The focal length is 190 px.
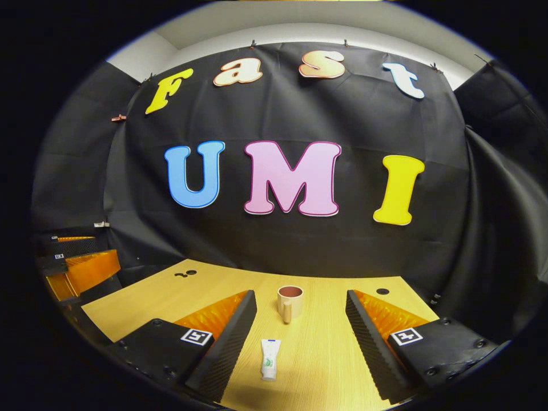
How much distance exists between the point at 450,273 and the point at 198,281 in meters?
1.233

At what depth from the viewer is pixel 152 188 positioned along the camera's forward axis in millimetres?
801

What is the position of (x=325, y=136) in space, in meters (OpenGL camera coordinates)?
(0.186, 0.298, -0.625)

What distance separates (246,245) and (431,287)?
3.177ft

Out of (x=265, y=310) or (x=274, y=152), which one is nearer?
(x=265, y=310)

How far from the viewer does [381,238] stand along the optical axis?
631 mm

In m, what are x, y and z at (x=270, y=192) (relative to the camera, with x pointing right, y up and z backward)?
(-0.015, 0.057, -0.687)

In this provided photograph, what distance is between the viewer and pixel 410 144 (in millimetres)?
548

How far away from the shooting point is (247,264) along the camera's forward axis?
32.94 inches

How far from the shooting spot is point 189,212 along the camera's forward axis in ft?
2.608

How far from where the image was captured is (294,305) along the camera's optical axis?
17.66 inches

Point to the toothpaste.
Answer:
(269,351)

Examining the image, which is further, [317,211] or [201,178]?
[201,178]

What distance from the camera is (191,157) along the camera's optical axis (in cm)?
74.1

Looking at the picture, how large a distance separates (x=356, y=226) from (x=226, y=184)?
21.68 inches

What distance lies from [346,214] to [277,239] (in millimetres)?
298

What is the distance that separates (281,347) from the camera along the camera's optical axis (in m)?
0.320
